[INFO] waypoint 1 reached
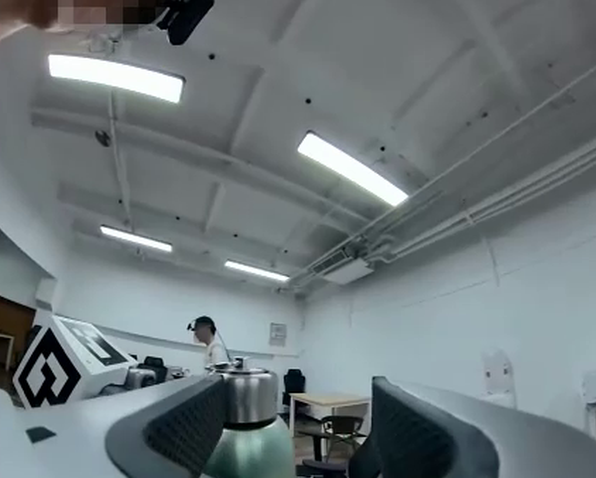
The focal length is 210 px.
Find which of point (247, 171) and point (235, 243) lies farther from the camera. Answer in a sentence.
Point (235, 243) lies farther out.
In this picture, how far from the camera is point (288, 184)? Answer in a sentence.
I'd estimate 2.87 metres.
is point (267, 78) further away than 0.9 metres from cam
yes
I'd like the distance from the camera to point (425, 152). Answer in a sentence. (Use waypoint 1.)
Point (425, 152) sits about 2.53 metres away.
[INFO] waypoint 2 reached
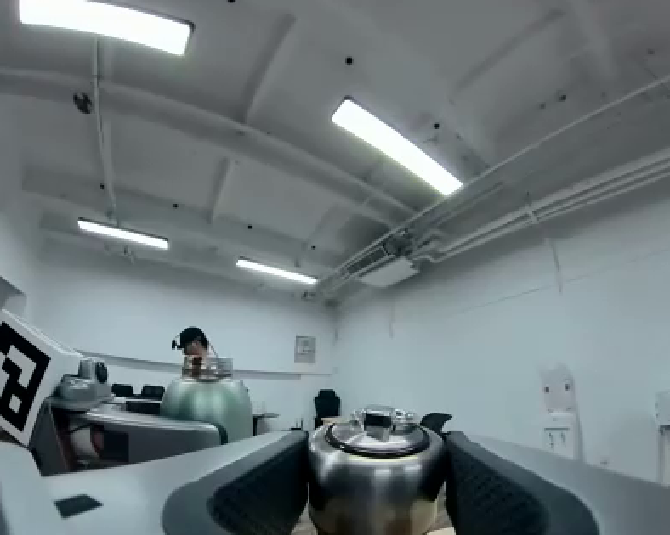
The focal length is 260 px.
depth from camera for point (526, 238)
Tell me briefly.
2.48 metres, roughly.
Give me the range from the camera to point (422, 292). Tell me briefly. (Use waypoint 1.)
2.75 metres from the camera.
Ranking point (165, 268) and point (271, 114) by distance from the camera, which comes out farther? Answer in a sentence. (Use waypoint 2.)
The farther one is point (165, 268).
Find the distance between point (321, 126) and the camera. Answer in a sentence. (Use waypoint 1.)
Point (321, 126) sits about 2.41 metres away.
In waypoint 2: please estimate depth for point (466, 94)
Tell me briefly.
2.09 metres from the camera.
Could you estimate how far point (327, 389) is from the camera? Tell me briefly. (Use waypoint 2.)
4.86 metres, roughly.
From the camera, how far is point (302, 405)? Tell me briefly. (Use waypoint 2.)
4.56 metres from the camera.
